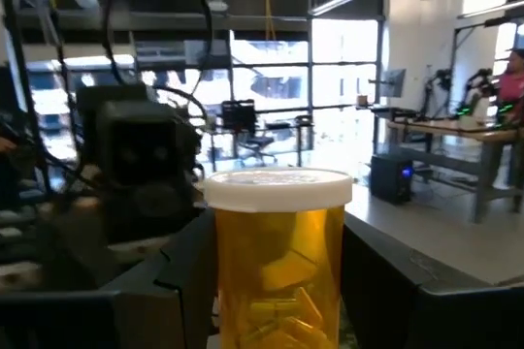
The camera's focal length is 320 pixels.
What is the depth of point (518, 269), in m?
2.321
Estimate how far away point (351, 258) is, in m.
0.086
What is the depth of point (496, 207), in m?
3.457
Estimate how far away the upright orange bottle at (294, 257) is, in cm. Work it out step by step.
Physical span: about 3.4 cm
Opposite edges: (218, 257), (341, 257)
Apparent span = 341 - 218 = 123 px
Distance = focal length * physical span / apparent span = 320 * 3.4 / 123 = 8.8 cm
